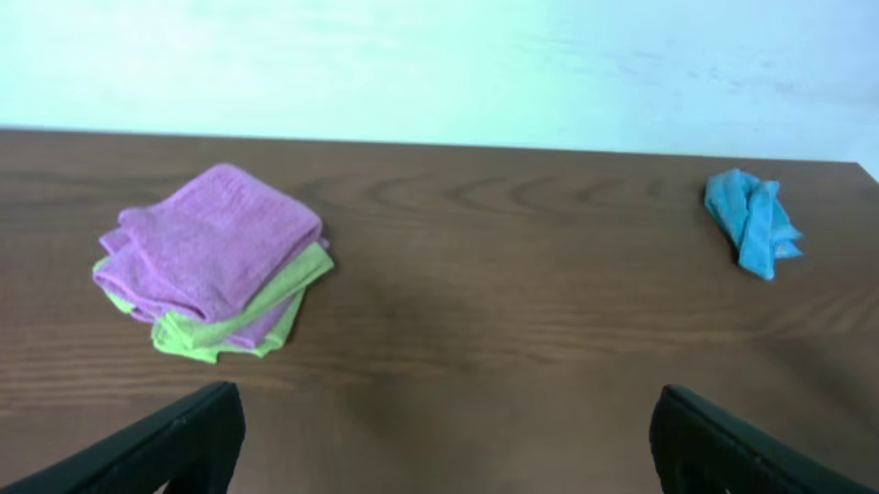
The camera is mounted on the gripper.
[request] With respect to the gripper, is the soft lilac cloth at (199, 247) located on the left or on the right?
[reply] Left.
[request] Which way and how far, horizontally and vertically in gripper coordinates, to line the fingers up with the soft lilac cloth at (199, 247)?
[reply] 8.2 in left / 3.8 in down.
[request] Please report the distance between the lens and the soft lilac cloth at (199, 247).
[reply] Roughly 15.0 in.
